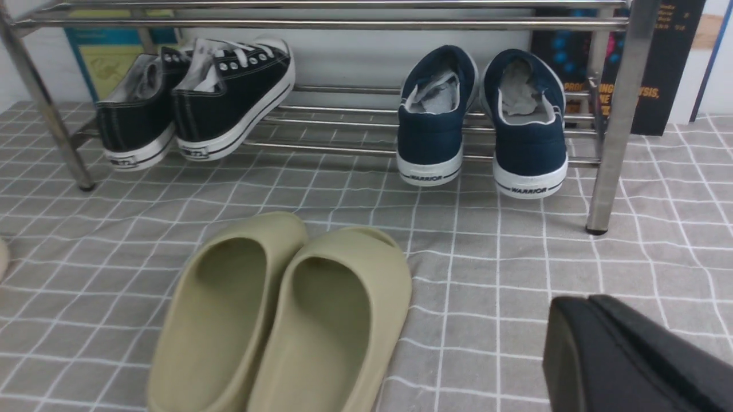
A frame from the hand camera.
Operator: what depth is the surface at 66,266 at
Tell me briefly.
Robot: The depth of the surface at 66,266 is 591 mm.
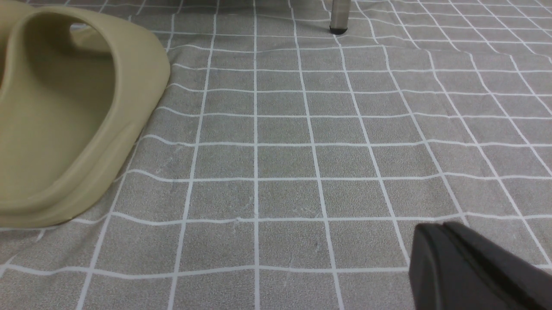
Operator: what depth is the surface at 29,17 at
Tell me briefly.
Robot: The depth of the surface at 29,17 is 301 mm.
